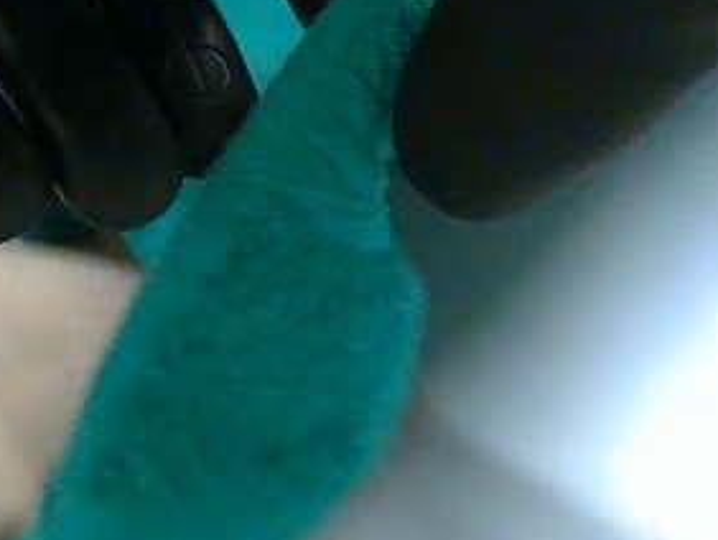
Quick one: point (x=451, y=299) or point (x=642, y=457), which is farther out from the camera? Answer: point (x=451, y=299)
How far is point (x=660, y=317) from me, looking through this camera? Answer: I'd say 217 mm.
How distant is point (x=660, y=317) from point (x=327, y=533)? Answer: Estimated: 84 mm.
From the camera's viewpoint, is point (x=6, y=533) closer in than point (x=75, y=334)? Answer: Yes
